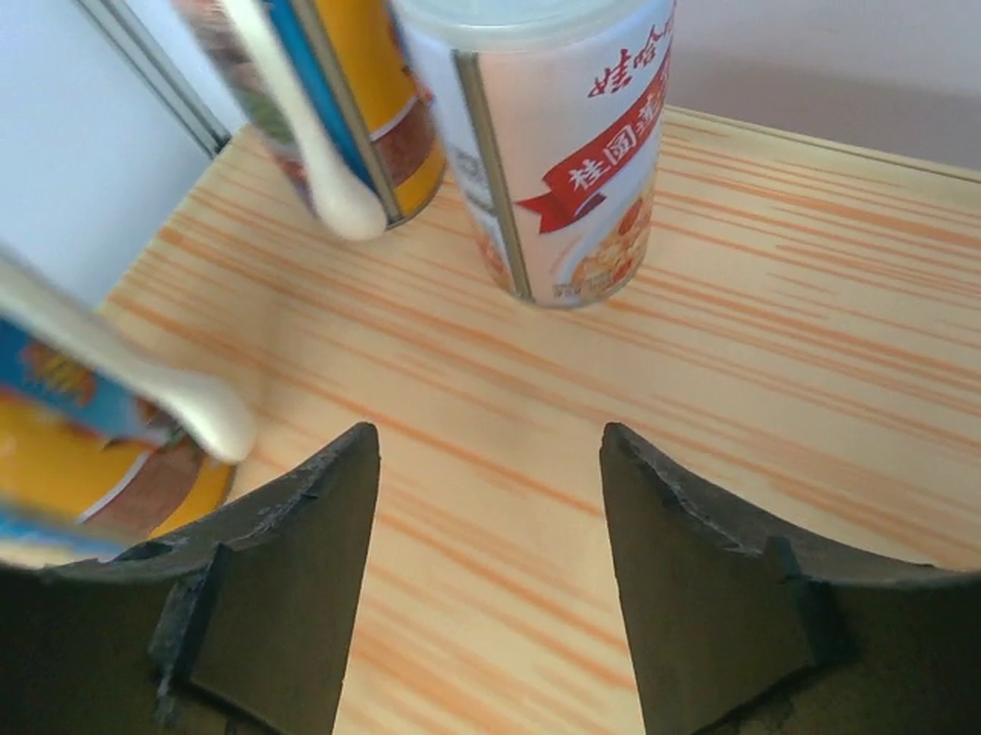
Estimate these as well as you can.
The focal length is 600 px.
[request] How far would the fingers have to move in a straight line to touch the white-lidded can at pixel (546, 88)?
[reply] 3.2 inches.
[request] How far away from the viewer does the white lid at pixel (468, 23) sit?
[reply] 4.7 inches.
